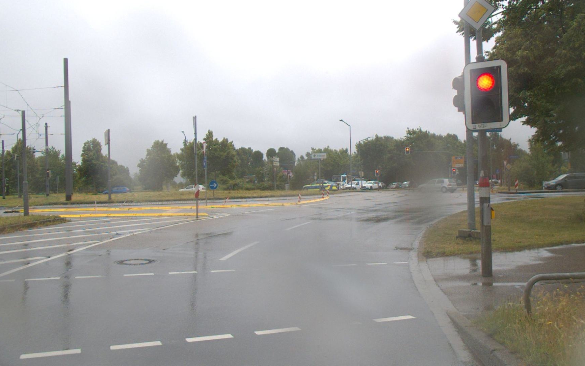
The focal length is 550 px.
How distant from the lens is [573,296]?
18.2 feet

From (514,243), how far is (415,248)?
2.08 meters

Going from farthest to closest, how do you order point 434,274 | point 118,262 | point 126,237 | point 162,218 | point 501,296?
point 162,218, point 126,237, point 118,262, point 434,274, point 501,296

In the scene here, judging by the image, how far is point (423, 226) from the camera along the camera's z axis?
17.3m

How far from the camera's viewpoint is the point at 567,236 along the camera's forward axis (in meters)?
12.9

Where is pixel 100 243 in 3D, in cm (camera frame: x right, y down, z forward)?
(-446, 134, 1259)

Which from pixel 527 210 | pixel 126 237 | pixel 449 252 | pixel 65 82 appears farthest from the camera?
pixel 65 82

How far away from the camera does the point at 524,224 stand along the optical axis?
16609 mm

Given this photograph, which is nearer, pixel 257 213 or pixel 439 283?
pixel 439 283

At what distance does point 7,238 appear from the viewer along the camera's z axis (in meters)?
13.8

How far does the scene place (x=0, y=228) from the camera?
15.0 m

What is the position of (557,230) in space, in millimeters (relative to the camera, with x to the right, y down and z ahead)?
(7147, 1228, 14731)

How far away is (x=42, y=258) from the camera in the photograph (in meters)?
10.4

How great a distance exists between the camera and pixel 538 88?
1573 centimetres

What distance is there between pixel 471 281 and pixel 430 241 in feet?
13.2

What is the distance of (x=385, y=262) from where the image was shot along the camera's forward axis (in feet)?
33.0

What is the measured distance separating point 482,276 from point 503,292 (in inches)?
46.0

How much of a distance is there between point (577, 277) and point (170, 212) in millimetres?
20419

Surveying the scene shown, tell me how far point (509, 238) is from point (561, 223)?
203 inches

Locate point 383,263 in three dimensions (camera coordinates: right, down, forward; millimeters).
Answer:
(1686, 1414, 10111)

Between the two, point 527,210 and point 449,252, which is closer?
point 449,252

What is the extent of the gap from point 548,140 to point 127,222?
1935 centimetres

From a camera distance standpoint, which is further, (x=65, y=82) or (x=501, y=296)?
(x=65, y=82)
